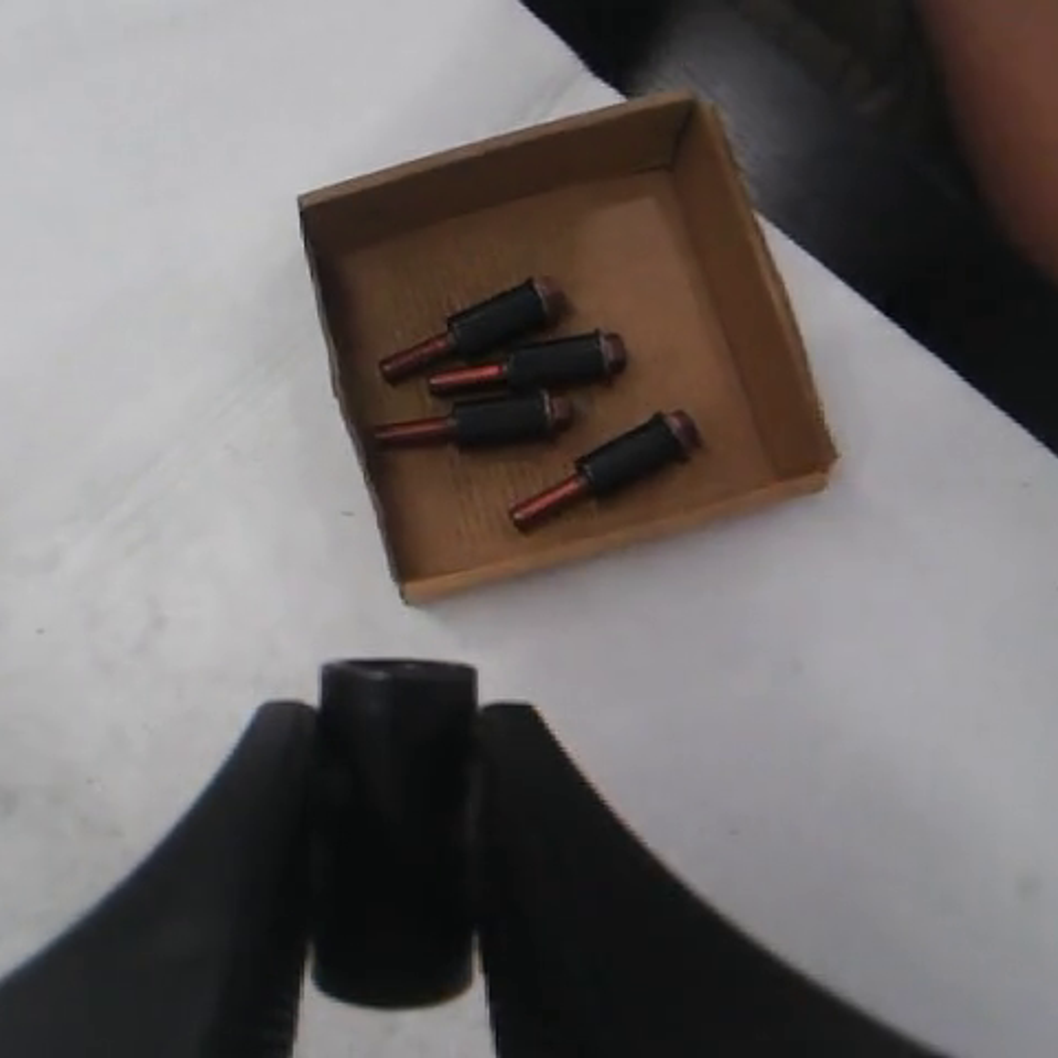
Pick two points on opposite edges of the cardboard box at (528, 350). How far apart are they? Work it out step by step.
Physical size ≈ 16.5 cm
Edge pixels: (342, 406), (777, 277)
Size in the image = sqrt((777 - 342)^2 + (406 - 277)^2) = 454 px
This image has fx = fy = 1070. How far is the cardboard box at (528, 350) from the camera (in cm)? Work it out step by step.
Distance from the camera = focal length * physical size / size in the image = 1070 * 16.5 / 454 = 38.9 cm
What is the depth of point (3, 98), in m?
0.443
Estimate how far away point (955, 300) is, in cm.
42.1
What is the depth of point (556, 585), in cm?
40.2
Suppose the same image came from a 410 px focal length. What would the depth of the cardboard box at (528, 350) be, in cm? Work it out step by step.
Distance from the camera = focal length * physical size / size in the image = 410 * 16.5 / 454 = 14.9 cm
